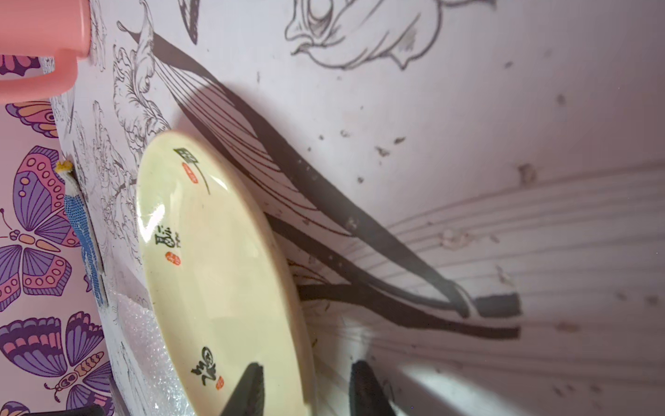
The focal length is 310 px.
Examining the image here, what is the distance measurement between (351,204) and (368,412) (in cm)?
4.8

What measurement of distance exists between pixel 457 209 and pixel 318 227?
0.045 metres

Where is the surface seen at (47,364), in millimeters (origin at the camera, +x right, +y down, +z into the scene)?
(-566, 289, 579)

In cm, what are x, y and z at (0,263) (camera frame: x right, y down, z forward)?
(-58.6, 9.2, 50.6)

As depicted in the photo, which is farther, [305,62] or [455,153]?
[305,62]

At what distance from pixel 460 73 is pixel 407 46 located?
1.3 centimetres

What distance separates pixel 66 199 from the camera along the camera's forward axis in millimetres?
459

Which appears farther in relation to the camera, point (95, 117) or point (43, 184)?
point (43, 184)

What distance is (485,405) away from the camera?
0.252 feet

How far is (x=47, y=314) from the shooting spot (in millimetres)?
567

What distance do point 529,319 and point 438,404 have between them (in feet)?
0.115

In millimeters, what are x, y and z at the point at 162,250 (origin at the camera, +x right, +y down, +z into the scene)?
(-99, 23, 175)

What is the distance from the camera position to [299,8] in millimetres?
89

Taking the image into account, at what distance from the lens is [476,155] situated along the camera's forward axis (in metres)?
0.067

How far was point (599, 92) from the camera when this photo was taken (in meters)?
0.053

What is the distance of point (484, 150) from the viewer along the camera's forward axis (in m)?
0.065

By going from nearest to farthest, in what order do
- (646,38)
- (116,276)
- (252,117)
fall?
(646,38) < (252,117) < (116,276)

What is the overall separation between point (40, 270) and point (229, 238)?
66.4 centimetres

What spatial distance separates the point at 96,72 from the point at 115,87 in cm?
5.1

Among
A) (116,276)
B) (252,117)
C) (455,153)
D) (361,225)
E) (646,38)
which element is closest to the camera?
(646,38)

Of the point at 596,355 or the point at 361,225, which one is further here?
the point at 361,225

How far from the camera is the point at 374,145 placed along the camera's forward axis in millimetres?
82

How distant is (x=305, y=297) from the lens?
0.377ft
